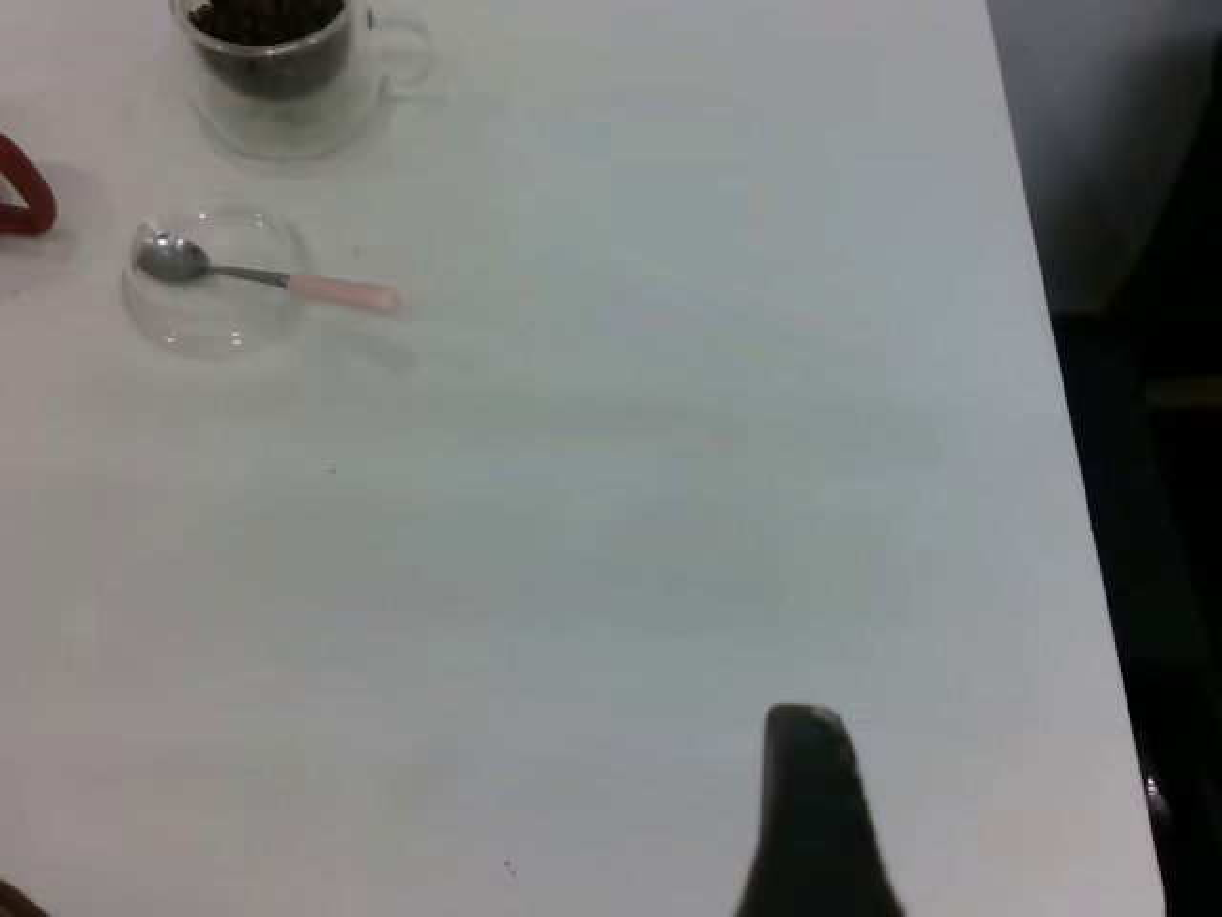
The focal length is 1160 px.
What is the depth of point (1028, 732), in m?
0.473
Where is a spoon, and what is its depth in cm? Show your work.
Pixel: (172, 258)
Edge pixels: (141, 251), (391, 312)
Size in pixels = √((391 - 141)² + (312 - 251)²) = 257 px
Real size ≈ 12.1 cm
Depth = focal length · real size / size in pixels = 1160 · 12.1 / 257 = 54.6 cm
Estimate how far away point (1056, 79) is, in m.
0.877
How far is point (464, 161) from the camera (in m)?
0.601
